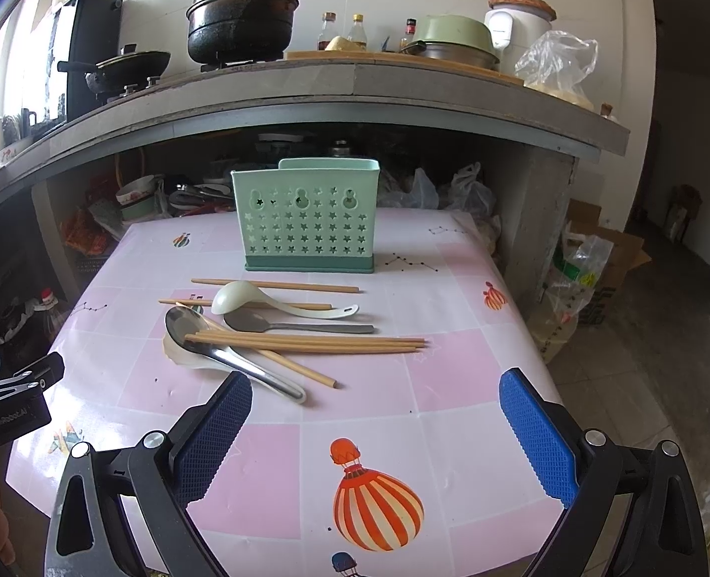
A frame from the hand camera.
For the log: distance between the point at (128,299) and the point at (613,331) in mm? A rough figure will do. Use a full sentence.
A string stretched from the point at (128,299) to the point at (613,331) would measure 1603 mm.

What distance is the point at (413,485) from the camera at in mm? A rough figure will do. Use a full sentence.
Relative to the camera, the point at (413,485) sits at a depth of 182 mm.

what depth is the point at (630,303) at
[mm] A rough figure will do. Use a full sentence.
By my estimate, the point at (630,303) is 1160 mm from the camera.

